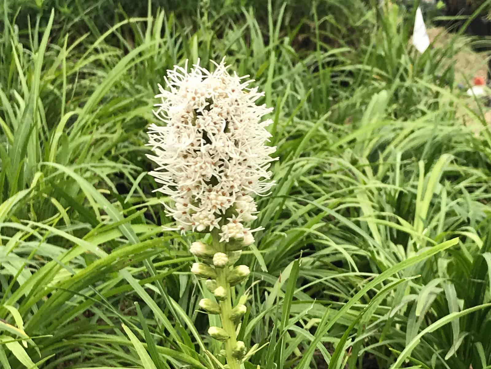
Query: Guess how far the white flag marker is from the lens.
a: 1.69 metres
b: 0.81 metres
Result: a
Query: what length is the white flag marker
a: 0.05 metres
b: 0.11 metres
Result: b
